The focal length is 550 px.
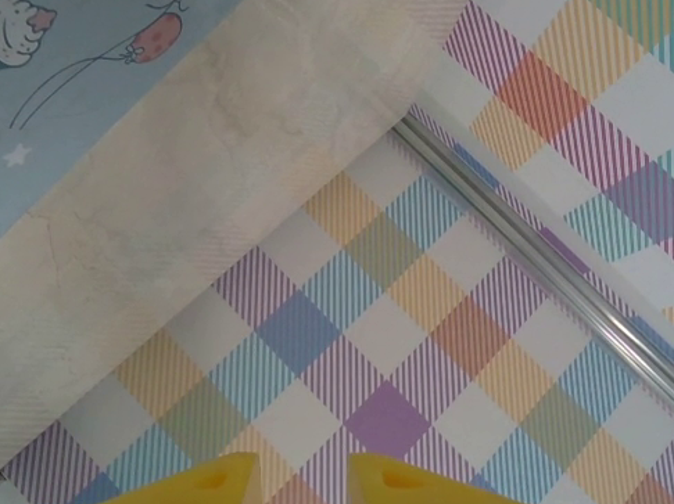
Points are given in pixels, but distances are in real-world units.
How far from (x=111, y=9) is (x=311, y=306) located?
0.694m

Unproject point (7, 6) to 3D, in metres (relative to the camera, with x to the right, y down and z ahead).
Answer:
(-0.049, -0.037, 0.079)

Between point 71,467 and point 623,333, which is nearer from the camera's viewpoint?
point 71,467

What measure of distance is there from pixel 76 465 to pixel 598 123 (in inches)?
29.37

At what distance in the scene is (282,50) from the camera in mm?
341

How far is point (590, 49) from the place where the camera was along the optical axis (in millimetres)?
566

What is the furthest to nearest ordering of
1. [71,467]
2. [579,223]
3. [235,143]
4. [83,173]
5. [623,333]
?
[623,333]
[579,223]
[71,467]
[235,143]
[83,173]

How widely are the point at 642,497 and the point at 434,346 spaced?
0.359 meters

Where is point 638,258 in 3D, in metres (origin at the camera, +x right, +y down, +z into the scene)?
(0.385, 0.009, 0.719)

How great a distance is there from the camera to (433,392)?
0.773 metres

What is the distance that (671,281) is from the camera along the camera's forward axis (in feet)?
2.317

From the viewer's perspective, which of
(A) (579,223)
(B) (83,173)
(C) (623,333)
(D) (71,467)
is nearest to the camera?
(B) (83,173)

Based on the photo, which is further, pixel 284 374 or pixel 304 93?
pixel 284 374

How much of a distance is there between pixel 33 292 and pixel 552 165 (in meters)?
0.621

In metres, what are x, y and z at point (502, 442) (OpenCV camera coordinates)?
(0.232, 0.268, 0.769)

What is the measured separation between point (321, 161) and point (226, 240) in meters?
0.144

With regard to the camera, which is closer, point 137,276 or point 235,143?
point 235,143

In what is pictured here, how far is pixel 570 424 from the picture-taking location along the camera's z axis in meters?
0.792

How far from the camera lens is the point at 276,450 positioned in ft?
2.339

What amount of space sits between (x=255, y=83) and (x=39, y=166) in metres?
0.250

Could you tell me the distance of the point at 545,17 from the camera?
57.4 cm

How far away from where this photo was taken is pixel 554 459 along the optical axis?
77.3cm

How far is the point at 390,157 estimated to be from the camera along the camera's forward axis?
2.850 feet
